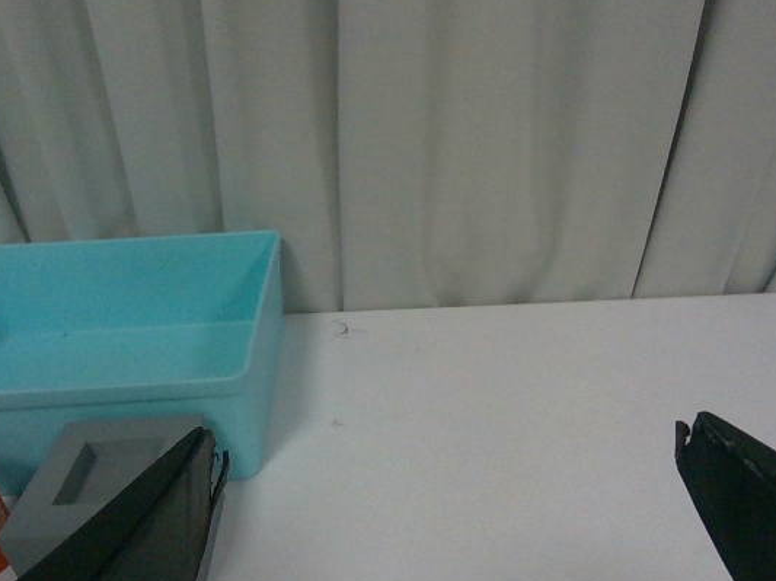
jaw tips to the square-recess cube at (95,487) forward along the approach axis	6.6 inches
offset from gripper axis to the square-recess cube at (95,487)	left by 7.1 inches / down by 7.9 inches
